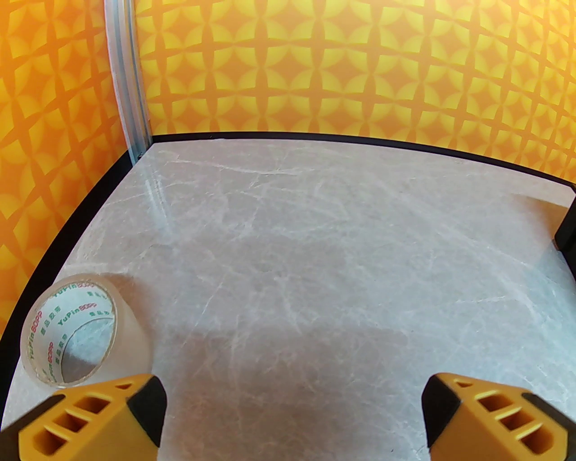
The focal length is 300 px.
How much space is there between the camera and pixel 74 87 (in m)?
0.261

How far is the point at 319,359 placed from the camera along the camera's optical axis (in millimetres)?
182

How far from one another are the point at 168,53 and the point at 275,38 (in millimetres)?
157

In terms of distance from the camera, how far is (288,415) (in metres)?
0.156

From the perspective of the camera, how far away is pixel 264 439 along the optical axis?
0.144 meters

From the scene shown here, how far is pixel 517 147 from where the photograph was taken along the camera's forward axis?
389 millimetres

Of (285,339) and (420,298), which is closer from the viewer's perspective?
(285,339)

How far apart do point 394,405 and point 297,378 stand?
0.064 metres

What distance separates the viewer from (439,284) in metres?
0.224

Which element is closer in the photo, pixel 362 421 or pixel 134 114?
pixel 362 421

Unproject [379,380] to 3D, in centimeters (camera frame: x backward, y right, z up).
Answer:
(-17.0, 5.8, -8.7)

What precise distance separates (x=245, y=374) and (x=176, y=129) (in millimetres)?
398

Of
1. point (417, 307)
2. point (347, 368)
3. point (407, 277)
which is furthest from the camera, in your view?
point (407, 277)

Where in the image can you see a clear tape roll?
[83, 331]

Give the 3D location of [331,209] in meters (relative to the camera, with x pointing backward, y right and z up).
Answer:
(-0.291, 0.043, 0.032)

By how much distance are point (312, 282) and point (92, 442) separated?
194 millimetres

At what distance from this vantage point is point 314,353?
186 mm

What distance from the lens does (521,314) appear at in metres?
0.195
